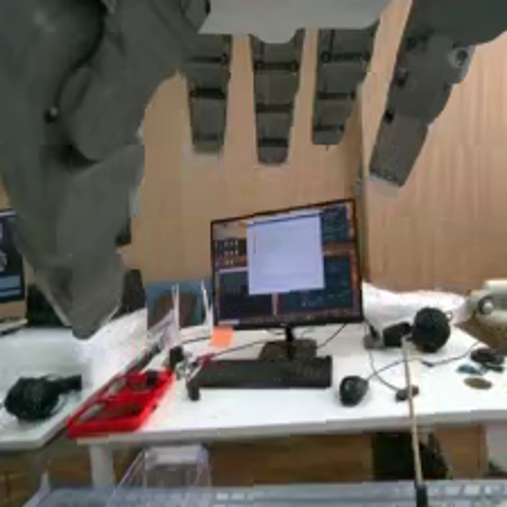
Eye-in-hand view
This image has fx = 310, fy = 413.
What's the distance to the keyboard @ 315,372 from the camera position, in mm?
Approx. 905 mm
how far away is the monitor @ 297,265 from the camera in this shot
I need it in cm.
Approx. 108.6 cm
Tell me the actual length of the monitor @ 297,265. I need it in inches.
Approx. 20.7 in
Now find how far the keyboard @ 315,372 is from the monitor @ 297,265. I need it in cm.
Approx. 29.3 cm
